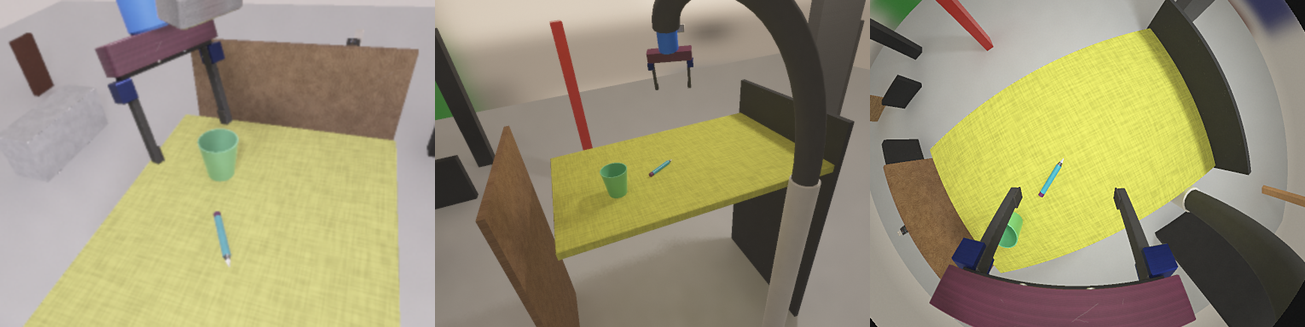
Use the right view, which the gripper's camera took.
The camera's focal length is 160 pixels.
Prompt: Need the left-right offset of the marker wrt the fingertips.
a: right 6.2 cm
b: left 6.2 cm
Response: b

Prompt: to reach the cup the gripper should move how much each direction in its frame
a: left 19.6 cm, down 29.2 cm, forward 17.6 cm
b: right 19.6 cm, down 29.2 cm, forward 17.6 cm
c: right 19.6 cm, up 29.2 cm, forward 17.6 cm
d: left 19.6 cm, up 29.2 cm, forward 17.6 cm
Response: a

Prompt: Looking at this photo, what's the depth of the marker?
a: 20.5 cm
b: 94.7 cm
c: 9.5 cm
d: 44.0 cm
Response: d

